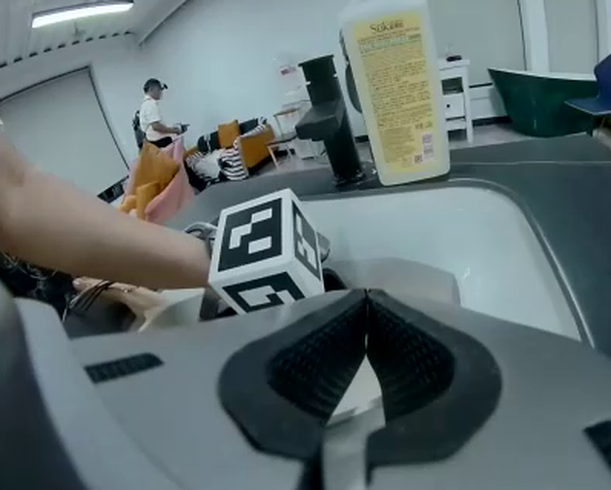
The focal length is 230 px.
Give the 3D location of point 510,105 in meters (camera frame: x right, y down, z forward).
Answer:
(2.013, -1.313, 1.418)

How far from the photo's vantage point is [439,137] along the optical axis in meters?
0.217

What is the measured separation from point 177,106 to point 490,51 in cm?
491.9

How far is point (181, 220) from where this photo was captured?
49.6 centimetres

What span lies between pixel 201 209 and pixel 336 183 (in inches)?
12.05

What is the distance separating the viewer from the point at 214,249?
18.1 centimetres

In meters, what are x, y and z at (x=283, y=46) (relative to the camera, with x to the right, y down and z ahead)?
(-0.431, -2.387, 2.265)

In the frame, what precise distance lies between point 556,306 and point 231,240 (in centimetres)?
24.8

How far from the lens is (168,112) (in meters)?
3.776

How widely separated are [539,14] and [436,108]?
3.048 metres

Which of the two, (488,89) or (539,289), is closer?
(539,289)

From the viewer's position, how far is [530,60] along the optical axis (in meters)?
1.174

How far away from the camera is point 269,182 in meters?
0.470

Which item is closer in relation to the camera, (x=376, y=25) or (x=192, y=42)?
(x=376, y=25)

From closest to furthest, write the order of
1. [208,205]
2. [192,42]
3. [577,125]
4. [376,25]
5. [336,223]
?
[376,25]
[336,223]
[208,205]
[577,125]
[192,42]

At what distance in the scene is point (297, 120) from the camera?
258.9 centimetres

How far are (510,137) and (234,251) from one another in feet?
8.764

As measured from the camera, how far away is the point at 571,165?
0.153 meters

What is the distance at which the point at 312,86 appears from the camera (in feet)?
0.847

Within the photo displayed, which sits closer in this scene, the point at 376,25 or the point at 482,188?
the point at 376,25

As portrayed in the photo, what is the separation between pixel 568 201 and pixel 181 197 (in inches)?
76.49

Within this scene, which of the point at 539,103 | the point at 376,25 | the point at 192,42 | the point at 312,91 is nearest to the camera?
the point at 376,25

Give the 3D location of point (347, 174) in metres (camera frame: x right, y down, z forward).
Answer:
(0.061, -0.105, 0.333)
